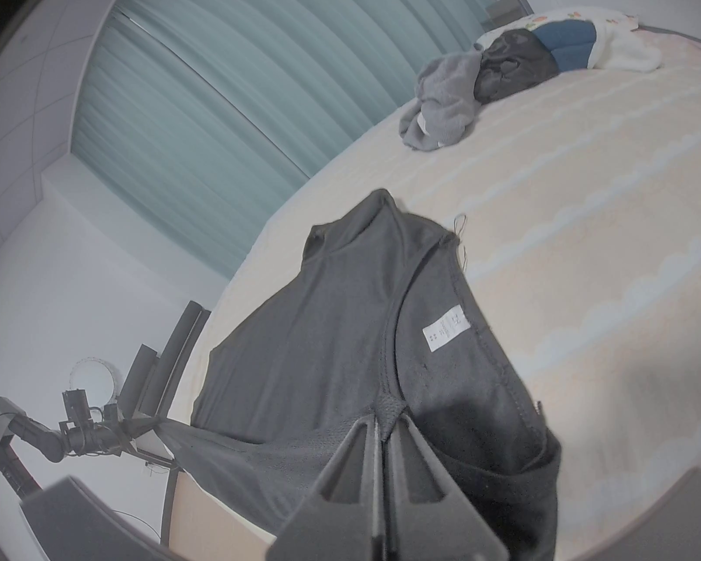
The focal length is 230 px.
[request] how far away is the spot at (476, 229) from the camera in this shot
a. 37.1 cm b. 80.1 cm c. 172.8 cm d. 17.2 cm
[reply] d.
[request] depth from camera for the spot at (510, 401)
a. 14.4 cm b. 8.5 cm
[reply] b.
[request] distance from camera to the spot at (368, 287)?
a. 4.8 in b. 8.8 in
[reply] b.
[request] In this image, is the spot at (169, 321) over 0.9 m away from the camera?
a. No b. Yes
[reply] b.
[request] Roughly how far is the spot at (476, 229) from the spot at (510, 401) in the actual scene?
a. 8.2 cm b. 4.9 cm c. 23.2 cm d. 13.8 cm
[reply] d.
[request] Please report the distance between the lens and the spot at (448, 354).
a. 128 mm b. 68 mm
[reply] a.
